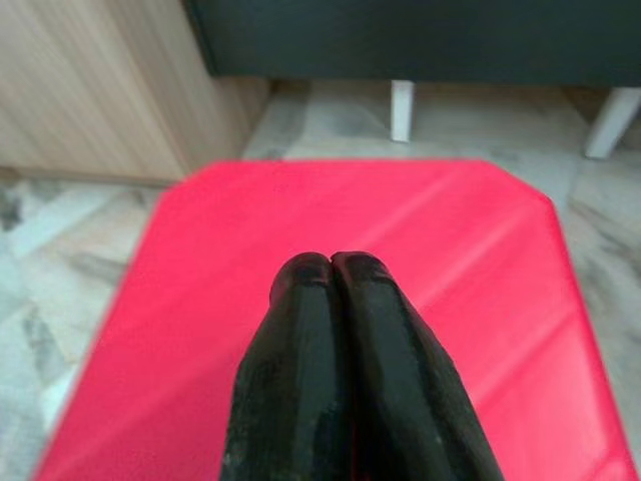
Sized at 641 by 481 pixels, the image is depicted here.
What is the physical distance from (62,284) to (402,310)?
3.022ft

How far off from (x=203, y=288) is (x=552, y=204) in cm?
21.5

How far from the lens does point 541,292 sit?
0.20 metres

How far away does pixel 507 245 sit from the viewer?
223 millimetres

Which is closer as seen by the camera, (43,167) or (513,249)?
(513,249)

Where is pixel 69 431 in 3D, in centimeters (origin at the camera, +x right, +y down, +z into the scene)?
(-12.0, 9.4, 19.5)

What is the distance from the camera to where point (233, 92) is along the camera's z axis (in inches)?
34.56

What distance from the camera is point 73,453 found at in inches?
7.39

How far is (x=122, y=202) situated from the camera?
0.92 m

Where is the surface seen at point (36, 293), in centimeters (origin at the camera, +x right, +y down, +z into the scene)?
(-56.8, 11.4, 81.0)

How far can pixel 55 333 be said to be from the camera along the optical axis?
75.3 cm

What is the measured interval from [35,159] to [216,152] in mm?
400

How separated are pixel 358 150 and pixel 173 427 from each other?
80.8 cm

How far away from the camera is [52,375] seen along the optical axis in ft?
2.31

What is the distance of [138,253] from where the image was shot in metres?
0.26

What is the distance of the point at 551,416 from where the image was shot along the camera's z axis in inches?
6.57

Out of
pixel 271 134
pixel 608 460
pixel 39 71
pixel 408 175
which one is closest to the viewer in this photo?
pixel 608 460

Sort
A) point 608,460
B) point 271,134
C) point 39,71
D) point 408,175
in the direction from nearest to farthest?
point 608,460 → point 408,175 → point 39,71 → point 271,134

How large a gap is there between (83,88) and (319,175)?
0.58 metres

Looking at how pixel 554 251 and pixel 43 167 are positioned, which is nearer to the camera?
pixel 554 251

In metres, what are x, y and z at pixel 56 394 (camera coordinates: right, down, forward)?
(-0.444, 0.267, 0.682)

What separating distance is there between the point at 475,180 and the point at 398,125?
2.173 ft

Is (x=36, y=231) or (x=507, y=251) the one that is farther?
(x=36, y=231)
